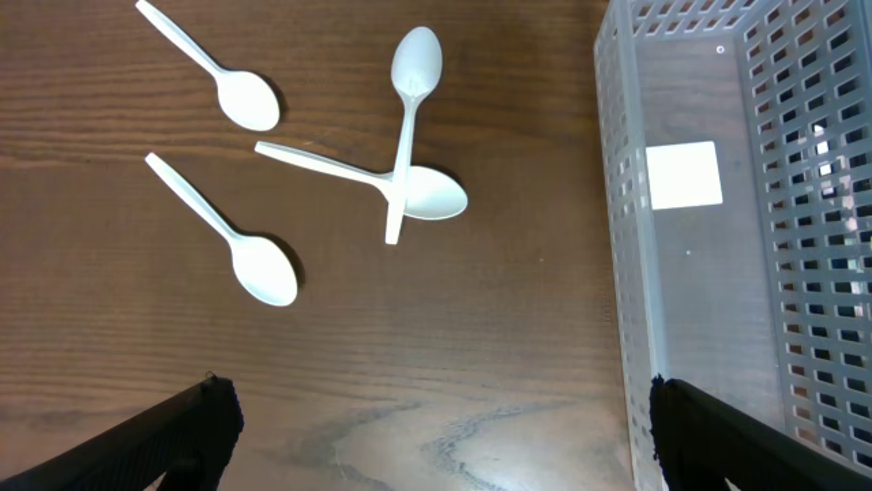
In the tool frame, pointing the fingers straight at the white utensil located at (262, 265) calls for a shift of 5.0 inches left and 3.2 inches down.
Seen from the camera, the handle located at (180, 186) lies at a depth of 13.3 inches.
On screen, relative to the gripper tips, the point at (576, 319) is higher.
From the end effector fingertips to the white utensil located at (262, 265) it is 10.2 inches.
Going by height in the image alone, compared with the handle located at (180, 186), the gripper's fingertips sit lower.
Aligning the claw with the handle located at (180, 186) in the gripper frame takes 7.8 inches left and 1.4 inches down.
